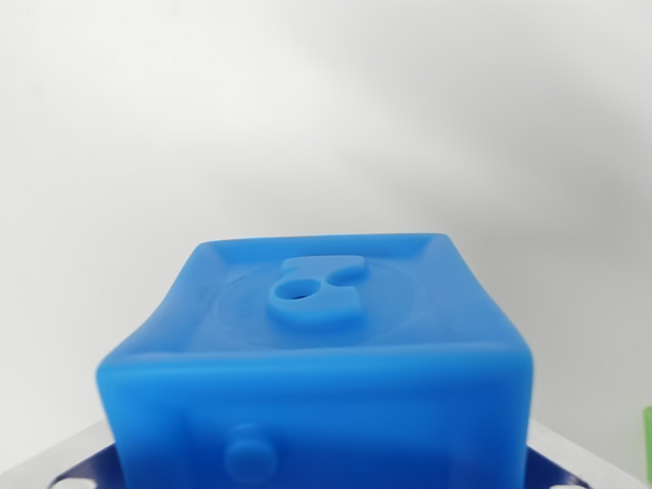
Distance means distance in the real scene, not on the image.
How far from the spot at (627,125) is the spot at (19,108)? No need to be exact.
285 millimeters

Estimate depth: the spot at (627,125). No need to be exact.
246 millimeters

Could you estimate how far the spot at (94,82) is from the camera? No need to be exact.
238 millimeters

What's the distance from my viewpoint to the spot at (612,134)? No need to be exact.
248 millimeters

